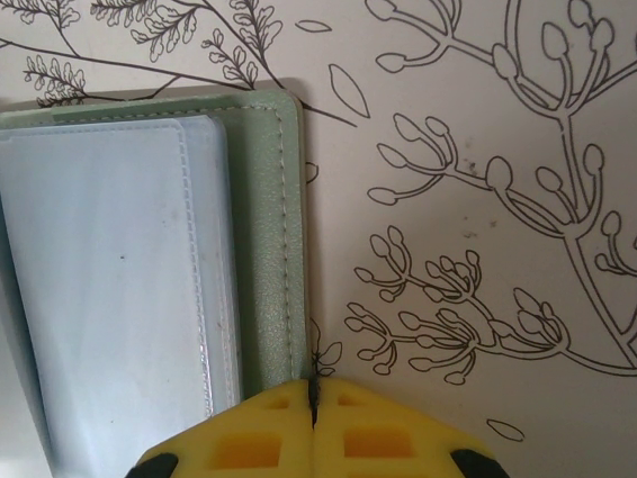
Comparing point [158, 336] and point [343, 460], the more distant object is point [158, 336].
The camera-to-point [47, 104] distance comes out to 10.1 cm.
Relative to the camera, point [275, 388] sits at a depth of 8.4 cm.
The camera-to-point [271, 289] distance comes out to 8.7 cm.
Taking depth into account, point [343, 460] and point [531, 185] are 5.2 cm apart.
